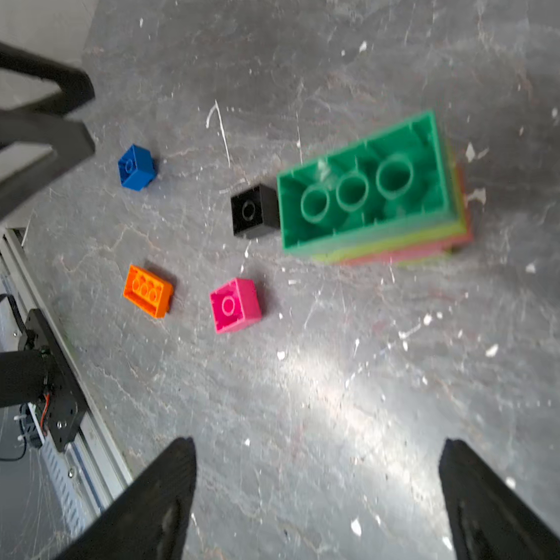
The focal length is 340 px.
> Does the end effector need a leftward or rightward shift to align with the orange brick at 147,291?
Looks like left.
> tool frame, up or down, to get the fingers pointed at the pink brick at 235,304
To aim directly at the pink brick at 235,304, the end effector must shift, in its own frame, down.
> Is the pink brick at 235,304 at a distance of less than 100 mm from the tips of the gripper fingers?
No.
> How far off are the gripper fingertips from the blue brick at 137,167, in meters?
Around 0.343 m to the blue brick at 137,167.
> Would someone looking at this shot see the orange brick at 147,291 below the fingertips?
No.
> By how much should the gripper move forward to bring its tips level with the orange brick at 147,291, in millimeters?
Roughly 220 mm.
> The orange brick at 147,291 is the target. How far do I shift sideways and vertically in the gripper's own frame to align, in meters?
Move the gripper 0.176 m left and 0.083 m down.
